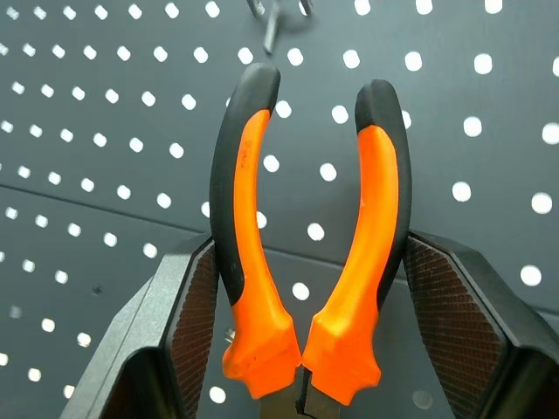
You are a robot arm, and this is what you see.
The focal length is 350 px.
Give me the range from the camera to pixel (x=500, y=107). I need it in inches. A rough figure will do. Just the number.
5
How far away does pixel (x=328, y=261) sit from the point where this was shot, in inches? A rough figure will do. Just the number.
5
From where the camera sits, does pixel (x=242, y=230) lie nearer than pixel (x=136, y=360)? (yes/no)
no
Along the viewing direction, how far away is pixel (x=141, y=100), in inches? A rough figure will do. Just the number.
7
